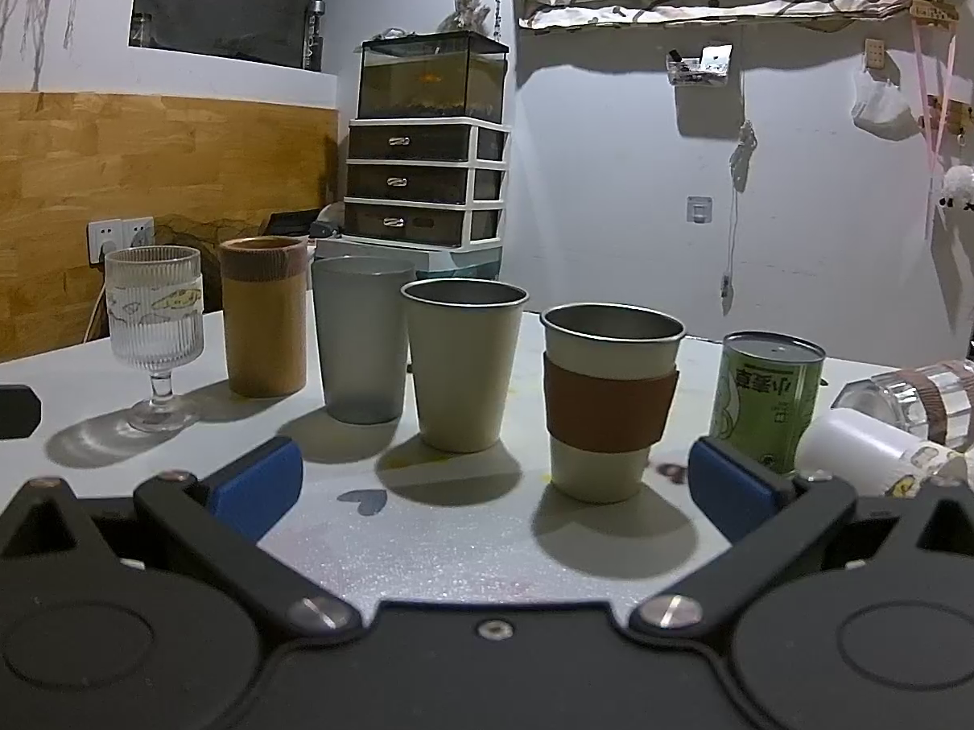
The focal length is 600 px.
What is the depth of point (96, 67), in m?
0.968
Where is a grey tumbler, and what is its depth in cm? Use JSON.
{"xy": [360, 339], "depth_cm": 40.7}
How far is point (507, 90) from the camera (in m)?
1.405
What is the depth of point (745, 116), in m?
1.161
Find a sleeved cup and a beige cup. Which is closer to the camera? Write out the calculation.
Sleeved cup: pixel (607, 402), depth ≈ 31.2 cm
Beige cup: pixel (463, 365), depth ≈ 36.9 cm
Depths: 31.2 < 36.9
Closer to the camera: sleeved cup
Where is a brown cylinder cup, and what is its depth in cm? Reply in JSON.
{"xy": [263, 315], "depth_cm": 44.1}
